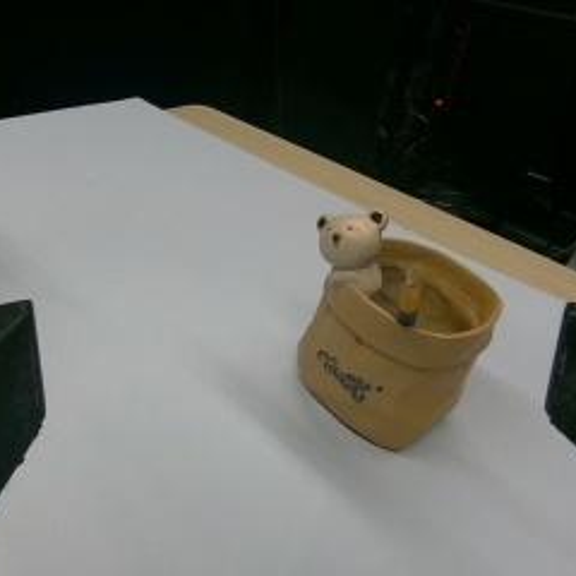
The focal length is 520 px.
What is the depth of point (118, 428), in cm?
25.3
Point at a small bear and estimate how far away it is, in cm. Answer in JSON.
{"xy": [349, 231], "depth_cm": 22.4}
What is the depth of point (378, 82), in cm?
156.3
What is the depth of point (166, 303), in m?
0.333
